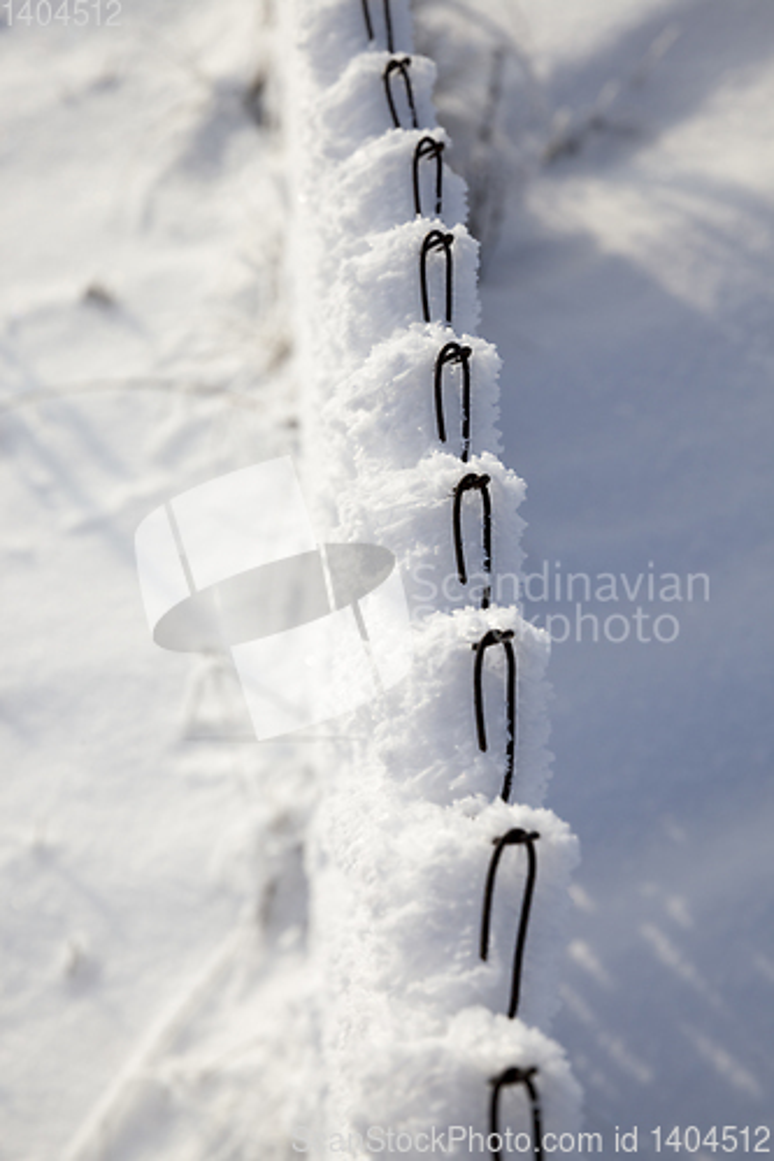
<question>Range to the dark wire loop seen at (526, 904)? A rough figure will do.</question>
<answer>The depth is 0.27 metres.</answer>
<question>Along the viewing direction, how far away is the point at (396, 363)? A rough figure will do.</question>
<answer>Depth: 0.36 metres.</answer>
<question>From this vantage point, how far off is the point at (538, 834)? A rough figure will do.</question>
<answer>Depth: 0.27 metres.</answer>
